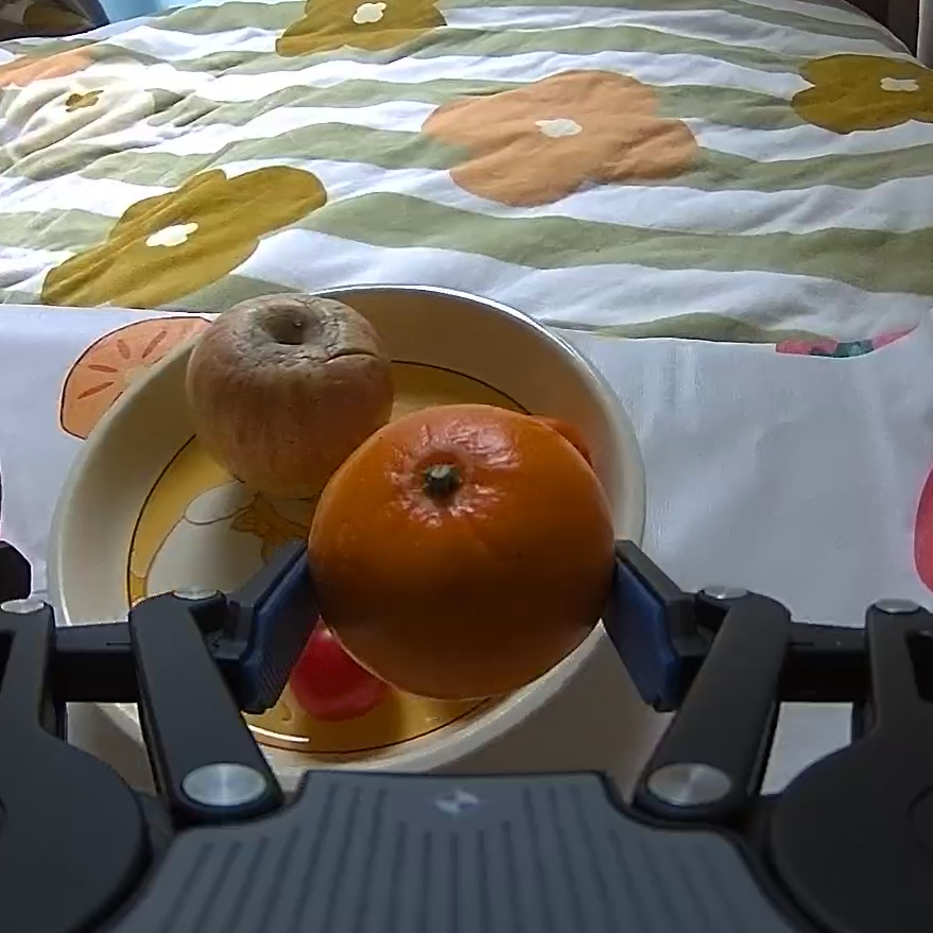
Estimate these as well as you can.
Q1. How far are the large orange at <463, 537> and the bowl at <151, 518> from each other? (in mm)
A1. Approximately 204 mm.

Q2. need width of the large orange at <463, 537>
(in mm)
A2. Approximately 49 mm.

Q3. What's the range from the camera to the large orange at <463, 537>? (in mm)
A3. Approximately 115 mm.

